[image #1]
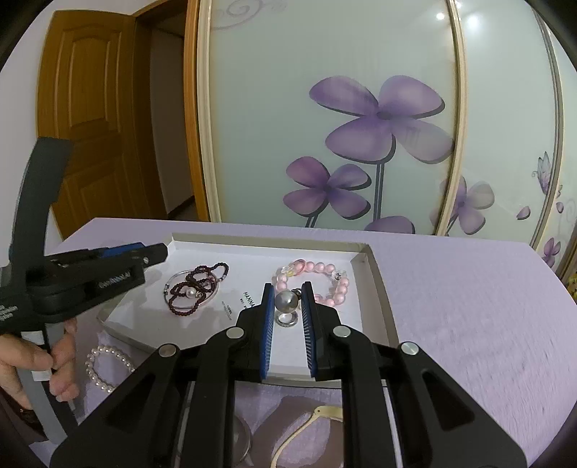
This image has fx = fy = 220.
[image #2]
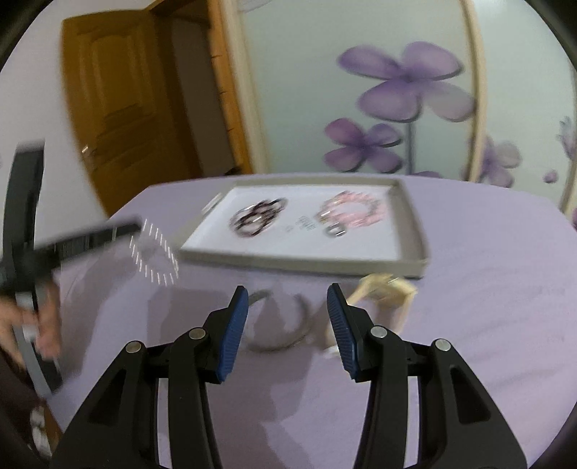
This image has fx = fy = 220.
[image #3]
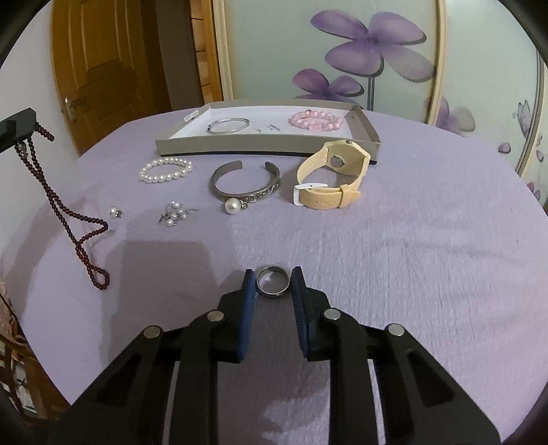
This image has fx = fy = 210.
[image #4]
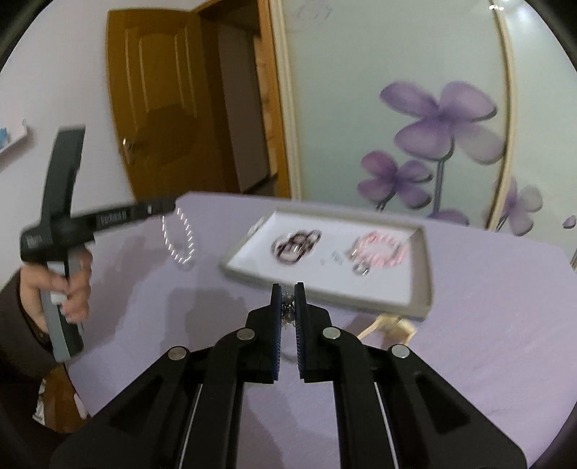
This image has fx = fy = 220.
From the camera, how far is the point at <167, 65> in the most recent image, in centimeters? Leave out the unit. 103.1
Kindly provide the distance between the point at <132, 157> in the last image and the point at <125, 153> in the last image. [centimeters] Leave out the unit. 5.8
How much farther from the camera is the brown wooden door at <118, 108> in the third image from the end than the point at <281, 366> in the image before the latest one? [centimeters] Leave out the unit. 83.9
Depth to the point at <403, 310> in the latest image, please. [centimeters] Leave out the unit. 22.9
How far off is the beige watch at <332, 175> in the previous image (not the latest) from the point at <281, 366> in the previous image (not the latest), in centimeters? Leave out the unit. 17.9
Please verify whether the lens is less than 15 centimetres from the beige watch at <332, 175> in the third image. No
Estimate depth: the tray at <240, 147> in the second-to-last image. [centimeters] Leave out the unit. 23.9
